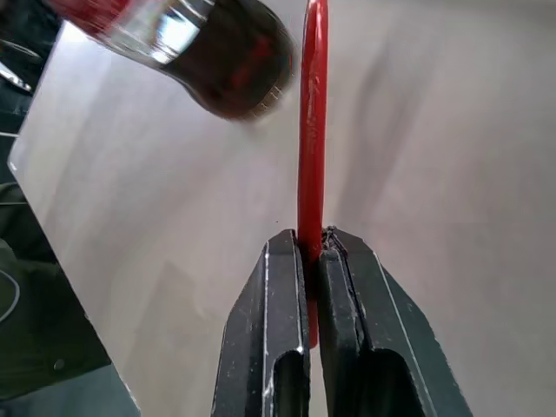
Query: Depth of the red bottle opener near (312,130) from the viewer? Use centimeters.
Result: 8.0 cm or so.
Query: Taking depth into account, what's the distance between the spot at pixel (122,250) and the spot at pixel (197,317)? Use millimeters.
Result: Roughly 95 mm in a straight line.
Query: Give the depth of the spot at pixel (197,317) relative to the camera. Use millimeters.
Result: It's about 166 mm away.
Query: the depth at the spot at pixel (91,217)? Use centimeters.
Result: I'd estimate 28.0 cm.
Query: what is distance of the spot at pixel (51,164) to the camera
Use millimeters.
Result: Around 369 mm.
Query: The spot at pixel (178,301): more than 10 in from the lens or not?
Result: nope
